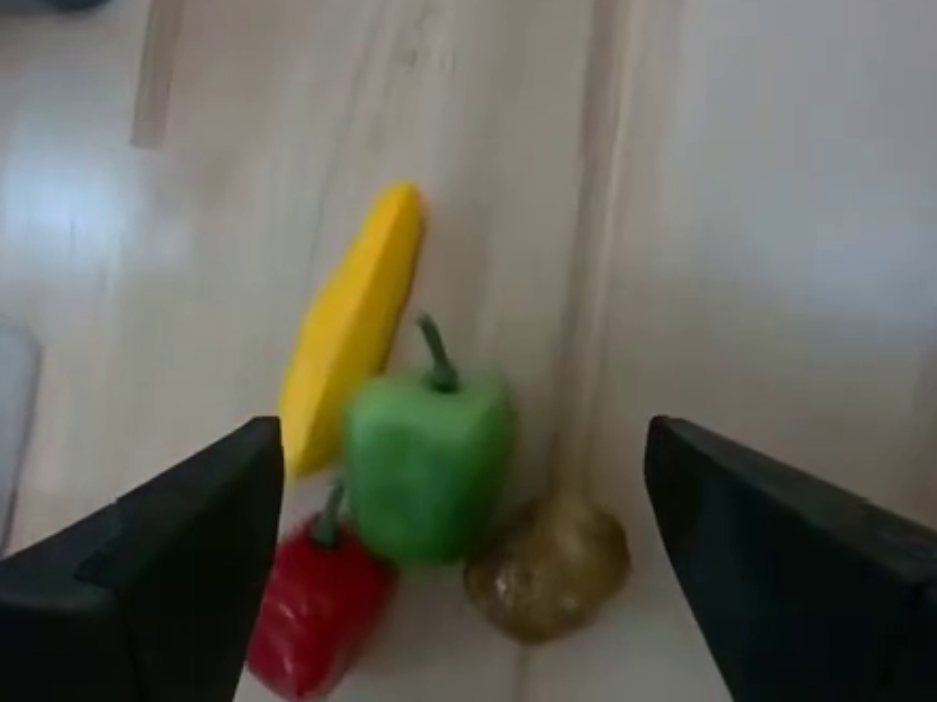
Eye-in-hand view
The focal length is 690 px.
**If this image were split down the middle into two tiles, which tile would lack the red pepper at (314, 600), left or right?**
right

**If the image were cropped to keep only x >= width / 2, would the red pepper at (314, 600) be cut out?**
yes

